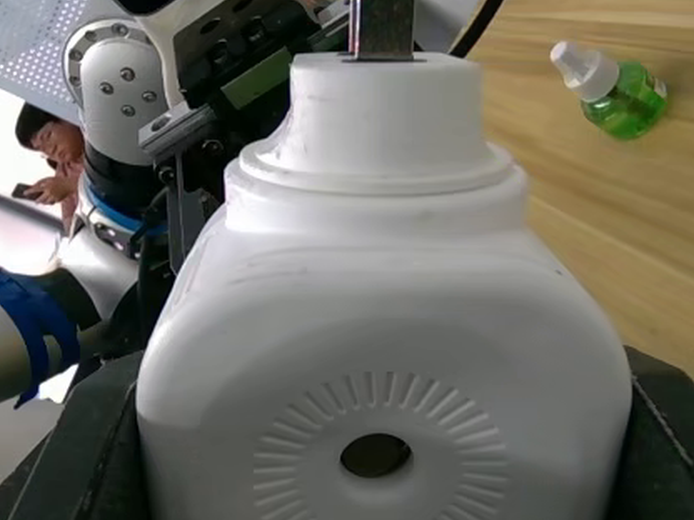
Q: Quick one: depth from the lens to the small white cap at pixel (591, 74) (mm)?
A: 400mm
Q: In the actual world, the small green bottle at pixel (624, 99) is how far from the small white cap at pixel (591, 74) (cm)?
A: 2.9cm
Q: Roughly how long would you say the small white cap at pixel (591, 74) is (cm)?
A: 4.4cm
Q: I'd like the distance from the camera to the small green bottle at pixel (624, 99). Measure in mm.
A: 409mm
